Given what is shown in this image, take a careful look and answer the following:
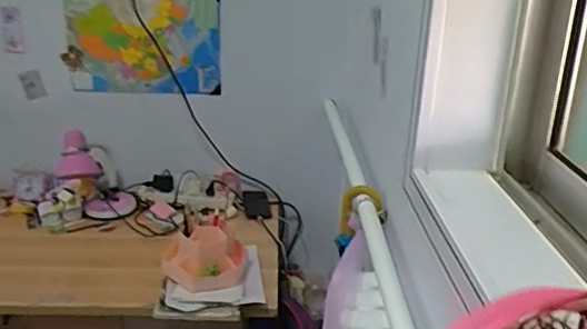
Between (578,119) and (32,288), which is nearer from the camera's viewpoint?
(578,119)

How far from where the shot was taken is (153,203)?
1783mm

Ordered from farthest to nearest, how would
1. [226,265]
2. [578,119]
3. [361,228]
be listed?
[226,265]
[361,228]
[578,119]

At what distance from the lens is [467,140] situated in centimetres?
95.8

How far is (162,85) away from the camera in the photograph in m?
1.780

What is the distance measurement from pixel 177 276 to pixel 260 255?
245mm

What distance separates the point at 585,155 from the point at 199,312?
813 mm

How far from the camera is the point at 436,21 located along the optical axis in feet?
2.822

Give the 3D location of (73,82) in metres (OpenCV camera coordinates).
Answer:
(-0.628, -0.234, 1.776)

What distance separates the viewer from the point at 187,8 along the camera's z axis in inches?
66.42

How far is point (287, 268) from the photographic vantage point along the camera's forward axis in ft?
6.210

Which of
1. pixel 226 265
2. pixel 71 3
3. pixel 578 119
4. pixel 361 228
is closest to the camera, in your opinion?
pixel 578 119

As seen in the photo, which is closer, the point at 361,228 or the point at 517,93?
the point at 517,93

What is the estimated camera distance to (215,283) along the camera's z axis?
1.364 m

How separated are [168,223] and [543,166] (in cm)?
105.2

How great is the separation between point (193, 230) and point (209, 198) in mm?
414

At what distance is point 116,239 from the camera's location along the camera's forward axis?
1.648 metres

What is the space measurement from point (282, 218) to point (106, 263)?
0.539 m

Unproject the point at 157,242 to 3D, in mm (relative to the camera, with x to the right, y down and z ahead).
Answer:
(-354, 204, 1614)

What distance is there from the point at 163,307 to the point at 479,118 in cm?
76.9

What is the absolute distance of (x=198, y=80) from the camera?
67.72 inches

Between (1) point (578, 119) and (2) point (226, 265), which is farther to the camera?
(2) point (226, 265)

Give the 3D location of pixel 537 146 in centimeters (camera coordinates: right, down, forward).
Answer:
(36.4, -2.7, 92.7)
